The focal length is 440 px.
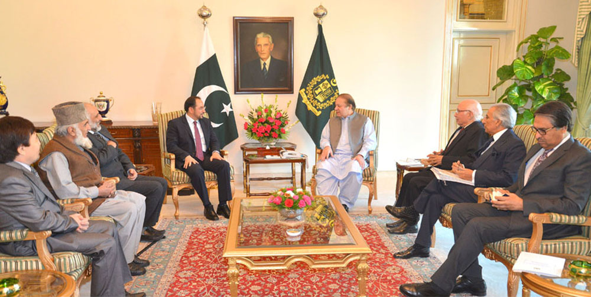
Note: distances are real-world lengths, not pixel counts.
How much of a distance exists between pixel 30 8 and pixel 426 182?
560 cm

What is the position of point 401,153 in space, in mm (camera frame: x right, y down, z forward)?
(1655, 83, 6898)

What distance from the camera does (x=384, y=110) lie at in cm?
675

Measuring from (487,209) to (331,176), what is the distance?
2037 millimetres

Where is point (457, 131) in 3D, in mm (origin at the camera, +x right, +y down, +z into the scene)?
(1543, -157, 4207)

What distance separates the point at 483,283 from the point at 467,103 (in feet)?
5.56

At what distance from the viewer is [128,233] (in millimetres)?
3467

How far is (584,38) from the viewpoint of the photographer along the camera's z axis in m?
5.80

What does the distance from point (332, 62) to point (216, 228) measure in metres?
3.23

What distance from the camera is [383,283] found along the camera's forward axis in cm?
325

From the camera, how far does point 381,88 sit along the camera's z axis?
21.9ft

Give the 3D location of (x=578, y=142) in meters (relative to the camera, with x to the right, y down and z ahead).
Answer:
(1.83, -0.04, 2.87)

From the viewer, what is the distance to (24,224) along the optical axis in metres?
2.49

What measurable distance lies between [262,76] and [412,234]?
331 cm

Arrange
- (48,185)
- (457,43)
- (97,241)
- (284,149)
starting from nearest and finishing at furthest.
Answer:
1. (97,241)
2. (48,185)
3. (284,149)
4. (457,43)

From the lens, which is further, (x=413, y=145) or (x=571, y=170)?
(x=413, y=145)

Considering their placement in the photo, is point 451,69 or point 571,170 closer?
point 571,170

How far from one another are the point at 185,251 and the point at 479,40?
538 cm

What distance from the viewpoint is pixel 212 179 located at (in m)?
4.89

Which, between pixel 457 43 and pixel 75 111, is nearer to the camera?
pixel 75 111

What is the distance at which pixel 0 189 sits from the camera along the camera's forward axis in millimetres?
2406

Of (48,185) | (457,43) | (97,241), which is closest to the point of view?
(97,241)

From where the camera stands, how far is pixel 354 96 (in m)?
6.66
